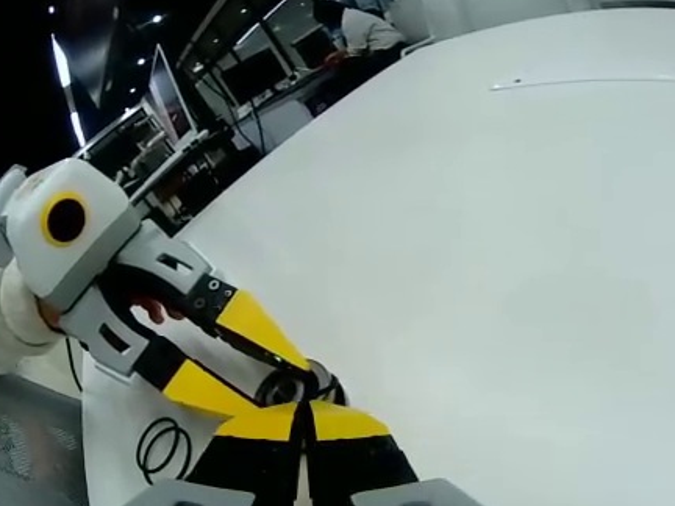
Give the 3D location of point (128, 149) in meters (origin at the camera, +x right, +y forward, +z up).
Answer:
(-2.648, 3.498, 1.356)

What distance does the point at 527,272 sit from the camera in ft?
0.471

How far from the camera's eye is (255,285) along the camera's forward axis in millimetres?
265

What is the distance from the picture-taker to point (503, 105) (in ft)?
0.962

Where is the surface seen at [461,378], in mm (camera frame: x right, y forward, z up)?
(52, 122, -51)

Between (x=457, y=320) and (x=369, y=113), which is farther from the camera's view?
(x=369, y=113)

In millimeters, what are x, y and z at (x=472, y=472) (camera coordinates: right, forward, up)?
(50, 90, -75)

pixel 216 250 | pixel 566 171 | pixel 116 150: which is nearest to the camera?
pixel 566 171

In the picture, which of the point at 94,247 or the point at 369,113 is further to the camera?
the point at 369,113

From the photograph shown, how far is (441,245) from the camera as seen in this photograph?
0.192 m

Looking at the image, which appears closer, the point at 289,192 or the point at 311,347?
the point at 311,347

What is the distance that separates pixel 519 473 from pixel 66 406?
1.303ft

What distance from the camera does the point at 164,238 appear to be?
169 mm

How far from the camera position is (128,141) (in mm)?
3620

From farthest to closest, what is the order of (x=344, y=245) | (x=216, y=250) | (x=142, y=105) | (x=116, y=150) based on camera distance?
(x=142, y=105) > (x=116, y=150) > (x=216, y=250) > (x=344, y=245)

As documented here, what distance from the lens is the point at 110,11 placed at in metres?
0.375

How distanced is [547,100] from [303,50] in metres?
3.393

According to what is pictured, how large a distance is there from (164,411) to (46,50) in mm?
3817

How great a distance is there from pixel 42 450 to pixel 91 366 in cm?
15.4

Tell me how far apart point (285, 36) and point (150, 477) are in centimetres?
426.8

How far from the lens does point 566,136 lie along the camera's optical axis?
0.660ft

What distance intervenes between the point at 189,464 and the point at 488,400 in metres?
0.155

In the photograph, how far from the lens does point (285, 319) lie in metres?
0.210
